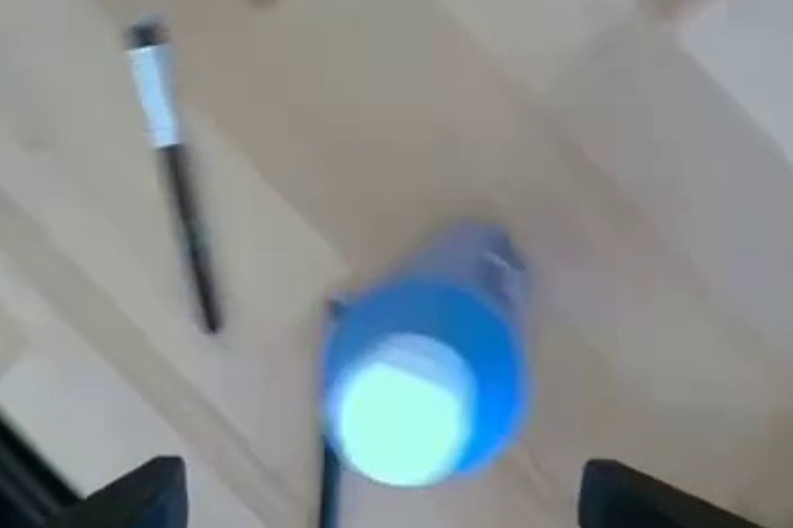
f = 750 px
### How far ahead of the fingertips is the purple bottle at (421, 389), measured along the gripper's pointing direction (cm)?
That'd be 4.0 centimetres.

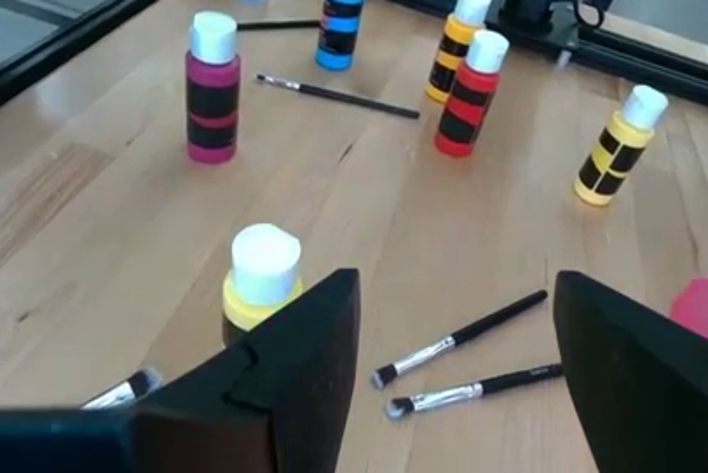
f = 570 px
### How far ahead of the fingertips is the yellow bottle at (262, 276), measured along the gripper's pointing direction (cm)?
That'd be 10.3 centimetres.

